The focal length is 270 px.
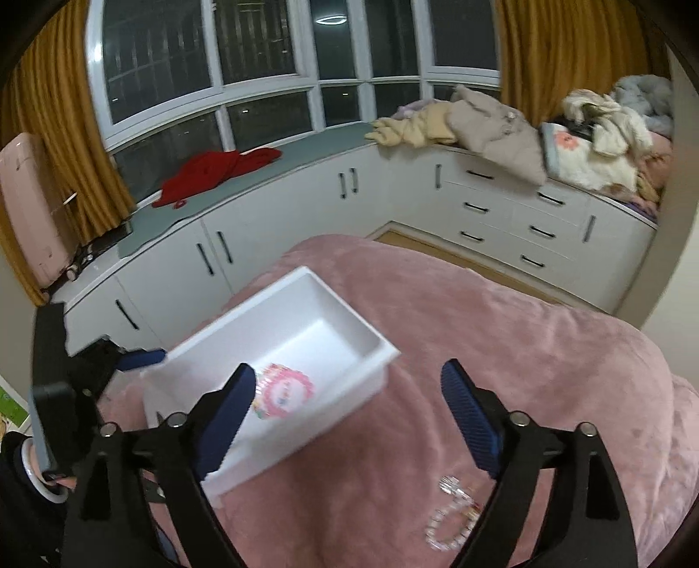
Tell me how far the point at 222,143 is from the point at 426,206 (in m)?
1.223

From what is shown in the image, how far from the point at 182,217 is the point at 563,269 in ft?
5.322

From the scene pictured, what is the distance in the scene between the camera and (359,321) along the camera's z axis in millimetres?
295

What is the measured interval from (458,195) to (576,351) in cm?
112.7

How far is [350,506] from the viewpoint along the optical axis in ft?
0.741

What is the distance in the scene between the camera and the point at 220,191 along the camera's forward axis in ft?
2.890

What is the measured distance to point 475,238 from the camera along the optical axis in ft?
4.291

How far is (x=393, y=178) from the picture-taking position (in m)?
1.431

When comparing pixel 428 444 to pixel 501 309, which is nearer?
pixel 428 444

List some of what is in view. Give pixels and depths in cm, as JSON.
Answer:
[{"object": "red garment", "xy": [219, 168], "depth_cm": 94.0}, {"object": "pink blanket", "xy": [503, 350], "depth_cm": 32.2}]

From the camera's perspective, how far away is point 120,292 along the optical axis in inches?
24.65

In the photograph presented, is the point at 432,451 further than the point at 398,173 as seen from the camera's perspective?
No

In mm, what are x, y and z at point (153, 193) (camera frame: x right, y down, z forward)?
(-1027, -506, 1064)

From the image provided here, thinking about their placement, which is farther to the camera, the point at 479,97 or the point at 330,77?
the point at 330,77

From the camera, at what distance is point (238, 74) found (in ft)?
3.497

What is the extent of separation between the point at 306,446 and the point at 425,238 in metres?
1.439

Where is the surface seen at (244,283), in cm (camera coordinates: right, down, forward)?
(-42.4, -2.4, 102.3)

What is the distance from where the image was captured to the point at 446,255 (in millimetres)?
1447
